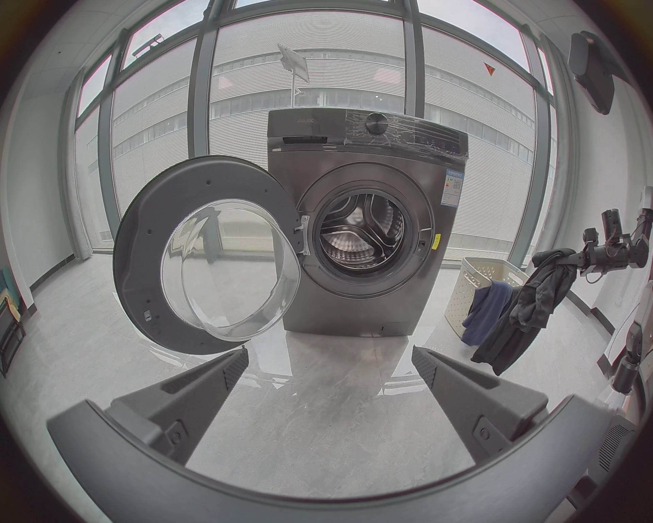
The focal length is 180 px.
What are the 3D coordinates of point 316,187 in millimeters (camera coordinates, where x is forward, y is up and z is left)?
(477, 207, 30)

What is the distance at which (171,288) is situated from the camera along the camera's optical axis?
252mm

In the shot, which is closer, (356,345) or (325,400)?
(325,400)

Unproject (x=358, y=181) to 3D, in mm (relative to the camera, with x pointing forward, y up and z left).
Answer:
(467, 221, -90)

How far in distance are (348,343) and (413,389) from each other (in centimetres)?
32.6

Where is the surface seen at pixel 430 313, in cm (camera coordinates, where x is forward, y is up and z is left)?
(88.8, -29.9, -58.7)

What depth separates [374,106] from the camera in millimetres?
907

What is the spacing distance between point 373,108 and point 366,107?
48 millimetres

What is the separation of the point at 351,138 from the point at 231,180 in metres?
0.314

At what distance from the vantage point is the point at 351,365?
630 millimetres

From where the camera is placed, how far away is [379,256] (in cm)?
67.4

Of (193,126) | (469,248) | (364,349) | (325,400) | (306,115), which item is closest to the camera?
(306,115)

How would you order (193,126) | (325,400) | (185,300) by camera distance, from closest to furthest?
(185,300), (325,400), (193,126)

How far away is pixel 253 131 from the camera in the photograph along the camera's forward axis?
100.4 cm

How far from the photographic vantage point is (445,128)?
0.365 metres

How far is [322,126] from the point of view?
388 mm

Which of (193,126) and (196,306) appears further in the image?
(193,126)

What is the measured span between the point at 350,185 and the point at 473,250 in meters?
1.638

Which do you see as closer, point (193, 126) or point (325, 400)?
point (325, 400)

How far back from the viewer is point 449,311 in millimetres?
812

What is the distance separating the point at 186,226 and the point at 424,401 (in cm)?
84.8

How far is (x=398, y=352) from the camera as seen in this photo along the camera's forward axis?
26.62 inches

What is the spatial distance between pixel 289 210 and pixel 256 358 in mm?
590
